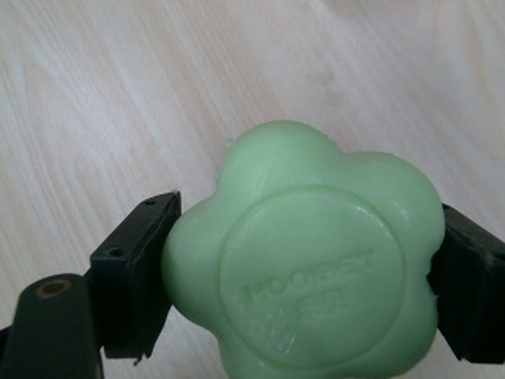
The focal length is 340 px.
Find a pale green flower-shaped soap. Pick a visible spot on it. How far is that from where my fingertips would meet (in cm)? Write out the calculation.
Where the fingertips would meet: at (283, 209), depth ≈ 11.2 cm
Pale green flower-shaped soap: at (297, 256), depth ≈ 6.7 cm
Forward = object depth − fingertip depth = 6.7 − 11.2 = -4.5 cm
Right of the fingertips ≈ -0.1 cm
Down from the fingertips ≈ 0.7 cm
Distance = √(forward² + right² + down²) = √((-4.5)² + (-0.1)² + 0.7²) = 4.6 cm
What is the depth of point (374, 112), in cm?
15.2
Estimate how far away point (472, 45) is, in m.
0.151
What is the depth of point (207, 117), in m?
0.156
